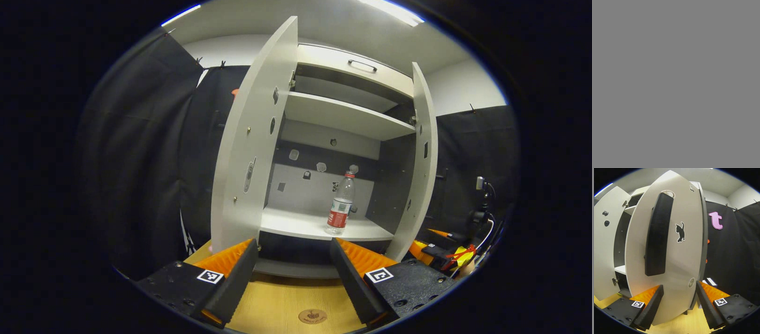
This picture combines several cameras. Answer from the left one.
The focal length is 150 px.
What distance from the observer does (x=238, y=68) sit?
0.845 meters

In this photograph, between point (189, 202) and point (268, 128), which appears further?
point (189, 202)

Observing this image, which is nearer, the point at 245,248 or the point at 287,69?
the point at 245,248

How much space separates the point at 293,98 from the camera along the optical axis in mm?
442

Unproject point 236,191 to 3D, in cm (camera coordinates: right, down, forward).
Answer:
(-7.5, 3.5, 17.5)

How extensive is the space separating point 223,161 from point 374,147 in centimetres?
72.3

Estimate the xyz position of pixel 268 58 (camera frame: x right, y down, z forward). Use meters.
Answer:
(-0.038, -0.174, 0.157)

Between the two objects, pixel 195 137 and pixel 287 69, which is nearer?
pixel 287 69

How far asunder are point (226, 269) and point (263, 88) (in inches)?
9.35

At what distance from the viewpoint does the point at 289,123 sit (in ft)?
2.245

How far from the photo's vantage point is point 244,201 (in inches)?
8.43

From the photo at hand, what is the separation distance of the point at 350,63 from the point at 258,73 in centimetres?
47.0

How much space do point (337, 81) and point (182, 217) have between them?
120.4cm

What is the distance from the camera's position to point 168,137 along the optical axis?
60.7cm

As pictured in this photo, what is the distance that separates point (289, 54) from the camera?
27.0 centimetres

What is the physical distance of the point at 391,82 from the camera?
0.404 m

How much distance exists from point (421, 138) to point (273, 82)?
0.493m

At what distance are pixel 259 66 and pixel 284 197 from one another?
60.6 centimetres

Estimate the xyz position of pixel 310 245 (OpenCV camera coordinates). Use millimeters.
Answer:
(68, 416, 614)

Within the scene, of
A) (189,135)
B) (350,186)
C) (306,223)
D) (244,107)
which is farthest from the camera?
(189,135)

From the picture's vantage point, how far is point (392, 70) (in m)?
0.398

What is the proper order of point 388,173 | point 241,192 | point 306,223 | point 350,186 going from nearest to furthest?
1. point 241,192
2. point 350,186
3. point 306,223
4. point 388,173

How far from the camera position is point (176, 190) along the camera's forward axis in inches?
26.84
